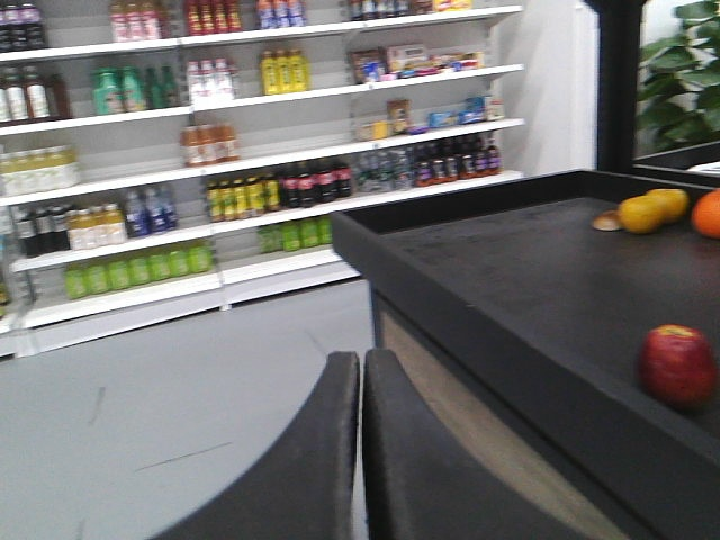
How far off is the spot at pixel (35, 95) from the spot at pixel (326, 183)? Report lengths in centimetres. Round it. The distance is about 138 centimetres.
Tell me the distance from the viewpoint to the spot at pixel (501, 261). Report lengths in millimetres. Roughly 1038 millimetres.
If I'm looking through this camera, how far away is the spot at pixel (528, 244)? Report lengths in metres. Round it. Close to 1.12 metres.
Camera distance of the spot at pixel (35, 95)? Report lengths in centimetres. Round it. About 241 centimetres from the camera.
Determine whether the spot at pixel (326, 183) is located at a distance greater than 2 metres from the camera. Yes
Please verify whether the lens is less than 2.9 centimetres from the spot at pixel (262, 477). No
